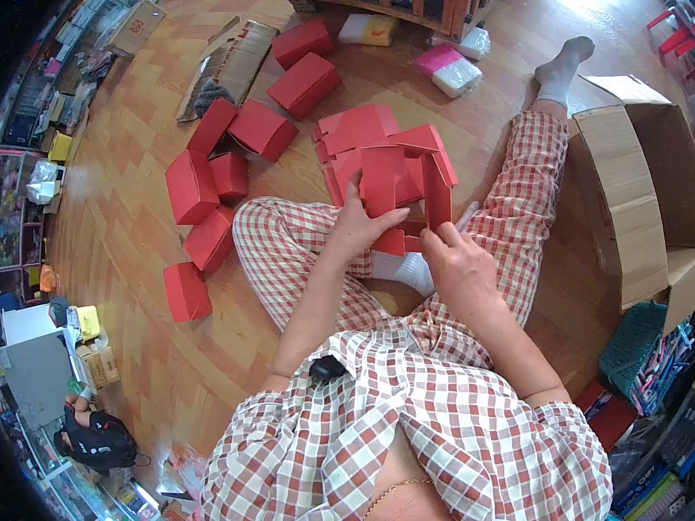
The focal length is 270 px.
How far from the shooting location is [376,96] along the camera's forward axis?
1.803 feet

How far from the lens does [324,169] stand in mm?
584

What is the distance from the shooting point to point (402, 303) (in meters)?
0.563

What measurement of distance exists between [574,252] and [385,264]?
47.6 centimetres

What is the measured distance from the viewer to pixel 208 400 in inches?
28.49

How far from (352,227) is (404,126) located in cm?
34.7

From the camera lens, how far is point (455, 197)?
0.527m

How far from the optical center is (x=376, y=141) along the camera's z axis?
1.780 feet

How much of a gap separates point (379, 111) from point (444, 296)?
45.9cm

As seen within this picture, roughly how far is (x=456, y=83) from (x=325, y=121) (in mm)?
315

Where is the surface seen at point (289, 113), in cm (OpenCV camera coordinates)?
(-15.5, -37.1, 59.4)

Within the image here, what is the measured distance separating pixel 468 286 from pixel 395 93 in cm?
50.6

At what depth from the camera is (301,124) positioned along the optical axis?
1.960 feet

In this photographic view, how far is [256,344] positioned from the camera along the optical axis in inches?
26.24

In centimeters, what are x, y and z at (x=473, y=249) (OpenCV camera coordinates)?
(13.7, -1.3, 27.0)

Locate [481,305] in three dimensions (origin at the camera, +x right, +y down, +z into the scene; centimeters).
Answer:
(14.7, 5.0, 26.6)

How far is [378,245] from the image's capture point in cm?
37.8

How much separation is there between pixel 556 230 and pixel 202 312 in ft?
3.242
